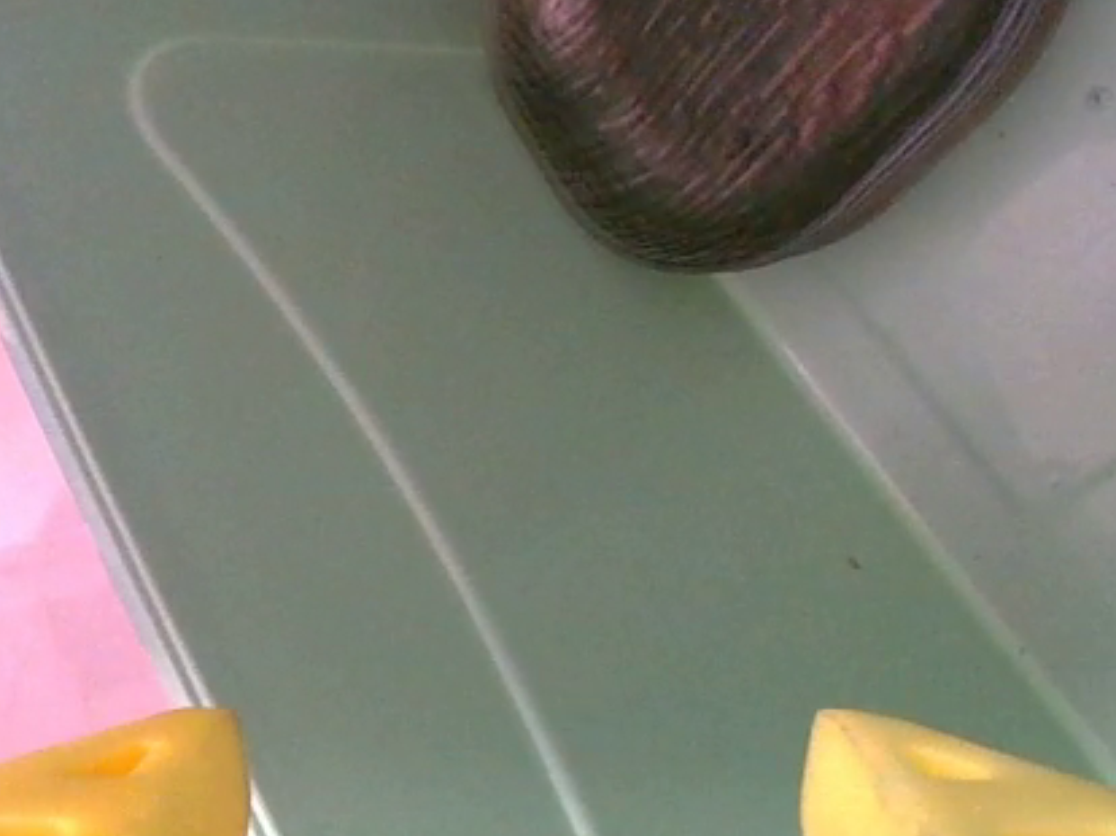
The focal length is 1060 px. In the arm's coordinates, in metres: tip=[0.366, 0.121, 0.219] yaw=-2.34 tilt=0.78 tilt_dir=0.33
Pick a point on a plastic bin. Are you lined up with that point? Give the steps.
Plastic bin: pixel (330, 279)
Where the gripper would land if lowered straight down: (1101, 439)
Gap right in the image ≈ -0.119 m
Gap up in the image ≈ 0.037 m
Image right, in the arm's axes = (cos(yaw), sin(yaw)) = (cos(-2.34), sin(-2.34)) = (-0.696, -0.718)
Image up, in the arm's axes = (-sin(yaw), cos(yaw)) = (0.718, -0.696)
Move = gap right × image right + gap up × image up = -0.119 × (-0.696, -0.718) + 0.037 × (0.718, -0.696) = (0.109, 0.060) m
New position = tip + move = (0.366, 0.121) + (0.109, 0.060) = (0.475, 0.181) m
Distance to move = √(0.109² + 0.060²) = 0.124 m
Lined up (within 0.02 m)? 0.124 ≥ 0.02, so no
